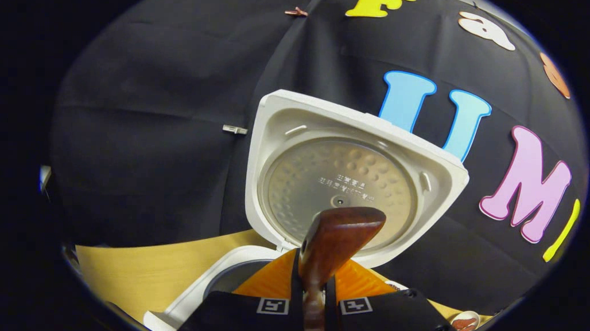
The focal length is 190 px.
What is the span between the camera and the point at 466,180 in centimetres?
12.7

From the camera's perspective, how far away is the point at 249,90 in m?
0.735

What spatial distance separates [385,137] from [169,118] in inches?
33.06

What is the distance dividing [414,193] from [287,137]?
151 mm

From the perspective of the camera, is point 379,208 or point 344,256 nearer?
point 344,256

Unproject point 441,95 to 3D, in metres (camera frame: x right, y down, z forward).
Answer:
(0.404, -0.229, 0.361)

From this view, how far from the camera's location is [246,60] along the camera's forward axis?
0.694m

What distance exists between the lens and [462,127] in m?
0.324

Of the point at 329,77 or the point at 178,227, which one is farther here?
the point at 178,227

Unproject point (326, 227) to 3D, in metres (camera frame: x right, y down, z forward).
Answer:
(0.012, 0.028, 0.069)

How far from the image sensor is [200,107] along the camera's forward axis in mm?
730

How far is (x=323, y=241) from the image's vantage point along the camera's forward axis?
0.233 ft

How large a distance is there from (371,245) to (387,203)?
8.4cm

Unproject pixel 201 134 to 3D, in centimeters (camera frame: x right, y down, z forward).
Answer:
(-44.3, -16.2, 77.7)

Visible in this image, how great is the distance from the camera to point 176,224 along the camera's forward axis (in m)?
0.814

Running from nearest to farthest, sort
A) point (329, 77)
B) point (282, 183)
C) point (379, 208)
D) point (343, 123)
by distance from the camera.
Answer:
point (343, 123) → point (379, 208) → point (282, 183) → point (329, 77)

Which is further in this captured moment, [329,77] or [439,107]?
[329,77]

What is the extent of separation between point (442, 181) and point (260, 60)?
0.812 metres

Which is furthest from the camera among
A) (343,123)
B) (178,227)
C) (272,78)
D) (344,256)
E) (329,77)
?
(178,227)

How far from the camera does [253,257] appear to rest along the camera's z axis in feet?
0.781

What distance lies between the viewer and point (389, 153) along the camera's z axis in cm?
15.7

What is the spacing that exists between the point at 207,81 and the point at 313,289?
909mm

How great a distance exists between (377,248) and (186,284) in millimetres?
355
